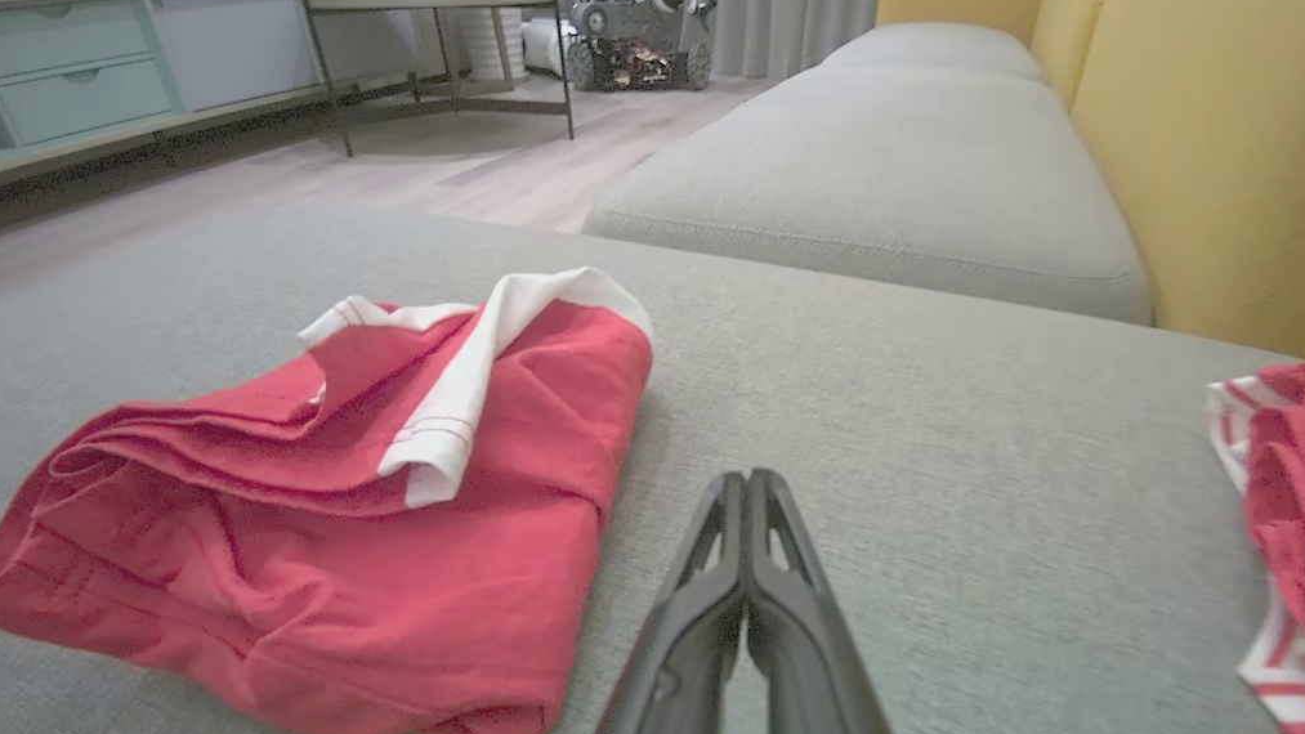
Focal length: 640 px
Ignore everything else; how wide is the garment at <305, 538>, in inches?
Approximately 5.2 in

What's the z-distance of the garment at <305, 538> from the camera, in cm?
Approximately 17.3 cm

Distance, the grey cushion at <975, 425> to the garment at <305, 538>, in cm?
Approximately 23.4 cm

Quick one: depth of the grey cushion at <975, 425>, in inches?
Approximately 10.1 in

